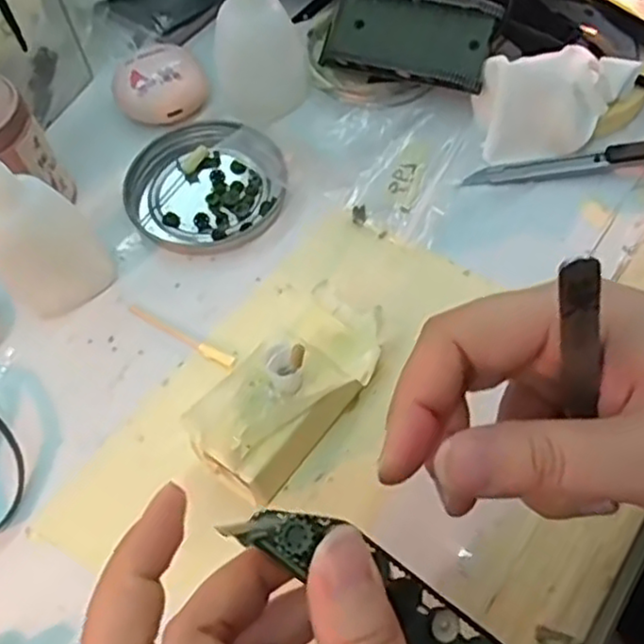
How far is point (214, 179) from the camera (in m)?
0.345
